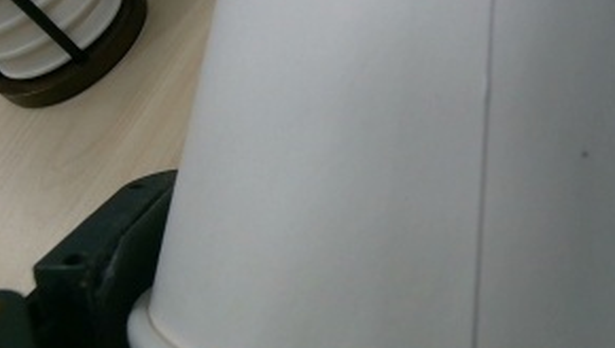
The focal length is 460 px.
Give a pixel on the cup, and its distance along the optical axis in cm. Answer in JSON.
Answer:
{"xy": [410, 136], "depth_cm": 4.9}

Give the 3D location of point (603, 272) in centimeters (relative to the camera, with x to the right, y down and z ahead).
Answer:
(3.4, 1.1, 5.1)

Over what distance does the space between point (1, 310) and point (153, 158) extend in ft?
0.531

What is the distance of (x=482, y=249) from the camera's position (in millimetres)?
47

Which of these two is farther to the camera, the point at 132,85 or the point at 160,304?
the point at 132,85

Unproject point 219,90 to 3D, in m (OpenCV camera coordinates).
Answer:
(-0.012, -0.011, 0.063)

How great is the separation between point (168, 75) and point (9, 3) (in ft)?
0.263

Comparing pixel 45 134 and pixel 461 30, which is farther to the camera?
pixel 45 134

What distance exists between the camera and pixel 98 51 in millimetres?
259

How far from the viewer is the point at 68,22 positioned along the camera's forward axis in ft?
0.807

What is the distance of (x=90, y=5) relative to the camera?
0.253 meters

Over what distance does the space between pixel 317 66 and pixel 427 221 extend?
0.86 inches

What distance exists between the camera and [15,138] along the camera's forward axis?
26.7cm

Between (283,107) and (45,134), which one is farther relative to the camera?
(45,134)

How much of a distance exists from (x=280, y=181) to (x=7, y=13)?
9.55 inches

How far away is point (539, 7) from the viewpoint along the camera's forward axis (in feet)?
0.172

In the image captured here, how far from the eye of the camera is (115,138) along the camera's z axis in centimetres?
23.7

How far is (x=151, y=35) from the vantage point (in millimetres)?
271
